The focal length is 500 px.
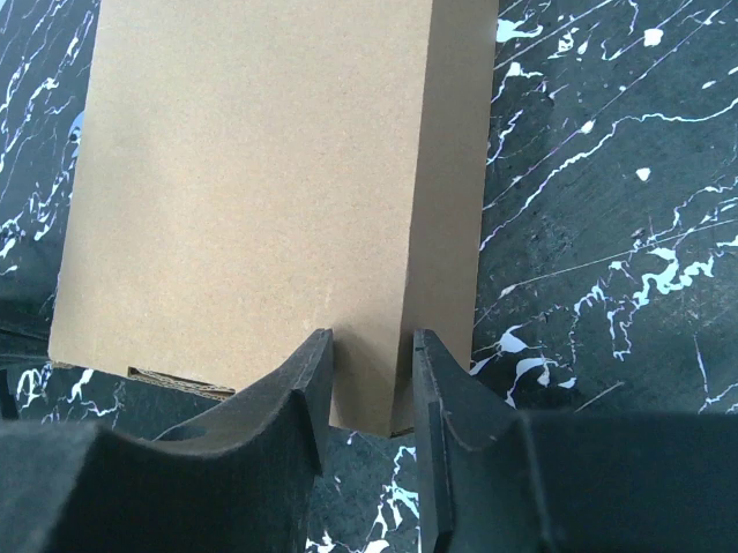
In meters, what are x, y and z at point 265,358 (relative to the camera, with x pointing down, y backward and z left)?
(0.027, -0.165, 0.033)

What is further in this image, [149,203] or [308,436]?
[149,203]

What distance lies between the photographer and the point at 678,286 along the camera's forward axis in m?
0.15

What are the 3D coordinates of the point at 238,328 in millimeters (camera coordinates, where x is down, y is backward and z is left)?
(18, -172, 44)

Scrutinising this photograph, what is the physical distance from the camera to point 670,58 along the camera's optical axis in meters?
0.16

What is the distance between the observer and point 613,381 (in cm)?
16.1

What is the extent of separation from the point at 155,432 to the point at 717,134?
0.30m

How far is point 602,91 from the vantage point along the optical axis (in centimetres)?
17.5

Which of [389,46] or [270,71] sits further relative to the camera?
[270,71]

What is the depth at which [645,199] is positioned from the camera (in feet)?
0.53

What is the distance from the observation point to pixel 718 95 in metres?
0.15

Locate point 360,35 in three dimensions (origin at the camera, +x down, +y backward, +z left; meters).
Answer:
(-0.076, -0.158, 0.002)

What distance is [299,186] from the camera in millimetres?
165

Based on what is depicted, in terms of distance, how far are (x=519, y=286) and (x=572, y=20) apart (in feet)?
0.34

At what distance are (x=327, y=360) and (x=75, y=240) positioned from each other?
0.535ft

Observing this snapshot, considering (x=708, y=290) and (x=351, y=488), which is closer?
(x=708, y=290)

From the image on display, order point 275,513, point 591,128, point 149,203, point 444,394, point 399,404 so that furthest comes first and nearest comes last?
point 149,203, point 591,128, point 399,404, point 444,394, point 275,513

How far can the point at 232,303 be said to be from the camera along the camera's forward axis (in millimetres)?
175

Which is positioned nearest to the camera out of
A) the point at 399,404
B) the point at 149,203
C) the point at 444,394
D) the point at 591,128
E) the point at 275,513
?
the point at 275,513

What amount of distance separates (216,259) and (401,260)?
0.243 ft

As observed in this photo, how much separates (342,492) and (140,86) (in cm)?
19.4

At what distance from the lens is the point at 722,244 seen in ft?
0.49
